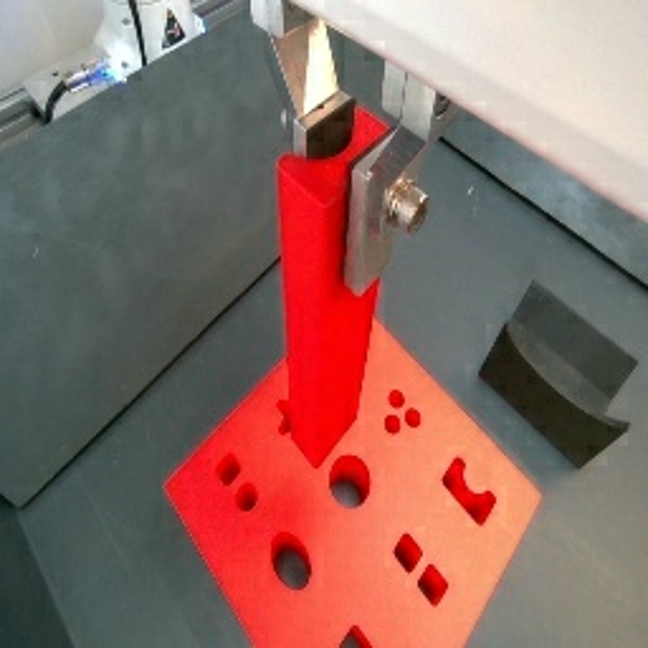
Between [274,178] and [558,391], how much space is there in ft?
1.090

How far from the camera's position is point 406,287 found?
0.490 m

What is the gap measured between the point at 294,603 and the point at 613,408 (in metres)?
0.370

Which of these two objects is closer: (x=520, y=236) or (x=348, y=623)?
(x=348, y=623)

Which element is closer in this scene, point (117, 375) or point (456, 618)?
point (456, 618)

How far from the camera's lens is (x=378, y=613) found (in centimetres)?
29.4

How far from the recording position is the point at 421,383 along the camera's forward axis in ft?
1.241

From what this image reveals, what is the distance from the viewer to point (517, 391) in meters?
0.407

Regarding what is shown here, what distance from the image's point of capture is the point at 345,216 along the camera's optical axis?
135 millimetres

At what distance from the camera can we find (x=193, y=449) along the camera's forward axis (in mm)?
398

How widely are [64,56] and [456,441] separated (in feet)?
2.489

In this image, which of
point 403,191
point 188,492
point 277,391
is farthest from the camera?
point 277,391

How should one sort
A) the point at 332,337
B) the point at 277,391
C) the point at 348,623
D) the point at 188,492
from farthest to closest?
the point at 277,391
the point at 188,492
the point at 348,623
the point at 332,337

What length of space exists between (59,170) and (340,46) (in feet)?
1.024

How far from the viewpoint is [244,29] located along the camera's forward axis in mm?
354

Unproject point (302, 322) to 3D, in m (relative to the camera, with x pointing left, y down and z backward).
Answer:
(0.006, -0.001, -0.168)

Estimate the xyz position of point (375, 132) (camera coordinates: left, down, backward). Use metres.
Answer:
(-0.022, -0.053, -0.143)

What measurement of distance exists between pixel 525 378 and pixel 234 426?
0.284 metres

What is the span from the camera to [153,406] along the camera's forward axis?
41.7cm

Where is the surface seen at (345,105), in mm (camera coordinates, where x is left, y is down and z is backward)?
(-10, -56, -133)

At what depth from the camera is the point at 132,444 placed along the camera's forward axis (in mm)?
399

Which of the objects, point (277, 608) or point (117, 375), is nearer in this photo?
point (277, 608)

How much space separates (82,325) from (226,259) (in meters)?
0.154
